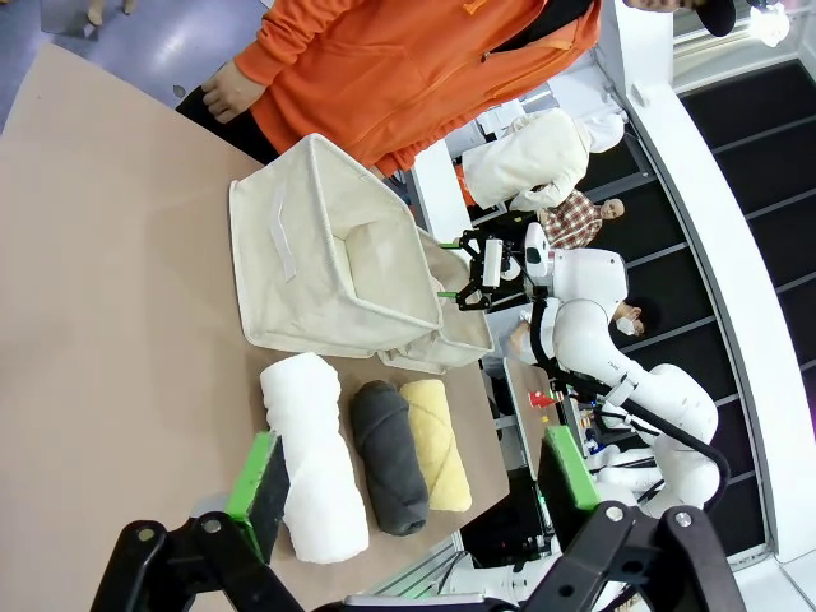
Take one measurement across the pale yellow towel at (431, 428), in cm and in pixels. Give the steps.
True size ≈ 22.1 cm
Opposite edges: (420, 381), (452, 512)
Size in the image = √((452 − 420)² + (512 − 381)²) = 135 px
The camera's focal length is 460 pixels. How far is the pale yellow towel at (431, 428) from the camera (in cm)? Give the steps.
Distance from the camera = focal length × true size / size in the image = 460 × 22.1 / 135 = 75.3 cm
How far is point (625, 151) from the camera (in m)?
4.155
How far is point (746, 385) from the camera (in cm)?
339.6
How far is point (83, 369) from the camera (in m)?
0.303
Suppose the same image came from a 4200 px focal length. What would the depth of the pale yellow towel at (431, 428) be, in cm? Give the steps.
Distance from the camera = focal length × true size / size in the image = 4200 × 22.1 / 135 = 687.6 cm
